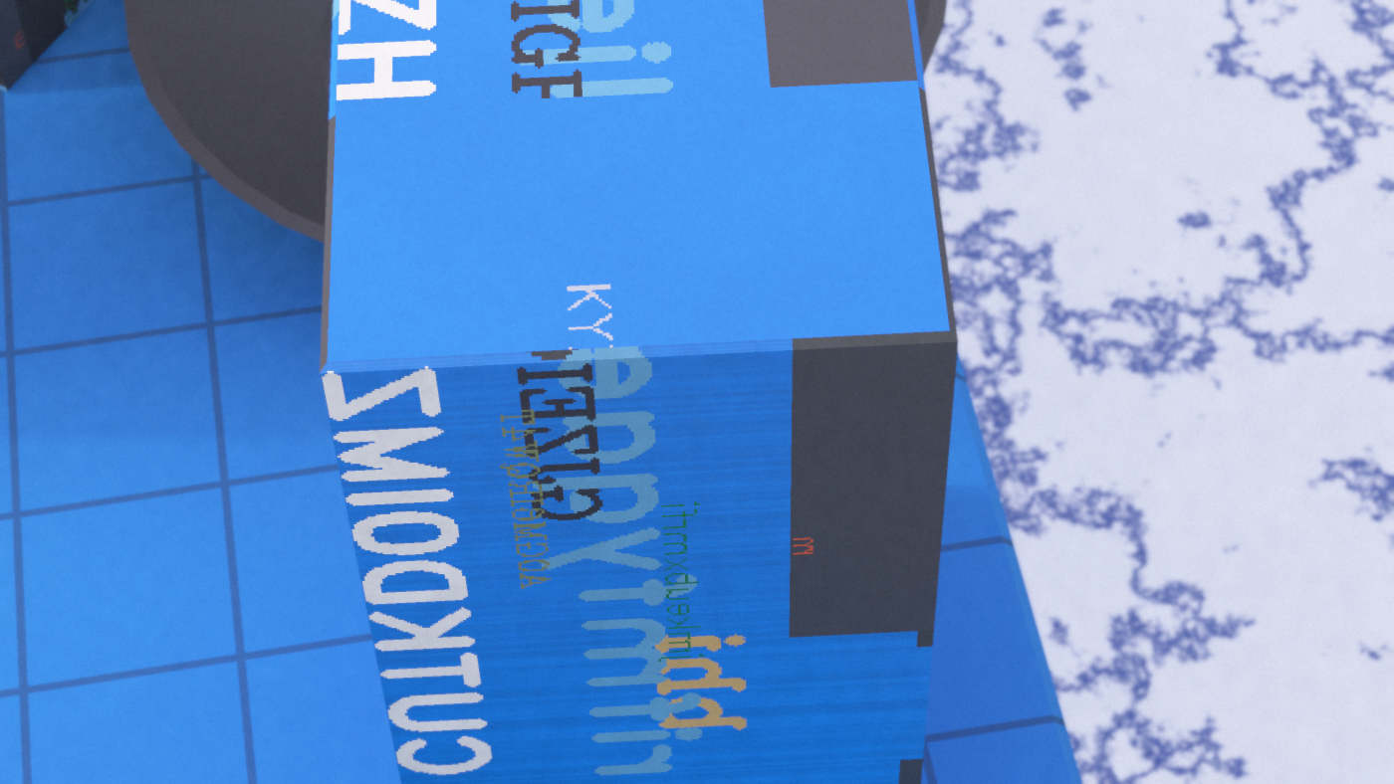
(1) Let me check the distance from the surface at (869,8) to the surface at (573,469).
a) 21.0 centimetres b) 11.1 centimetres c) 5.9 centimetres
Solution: c)
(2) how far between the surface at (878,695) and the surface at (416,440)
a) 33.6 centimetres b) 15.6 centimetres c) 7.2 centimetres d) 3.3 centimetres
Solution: c)
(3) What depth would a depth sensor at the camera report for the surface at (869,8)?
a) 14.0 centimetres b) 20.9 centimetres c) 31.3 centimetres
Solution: c)
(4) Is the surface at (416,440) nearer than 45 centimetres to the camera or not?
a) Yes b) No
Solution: a)
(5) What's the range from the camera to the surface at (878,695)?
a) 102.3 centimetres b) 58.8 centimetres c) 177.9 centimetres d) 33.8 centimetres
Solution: d)
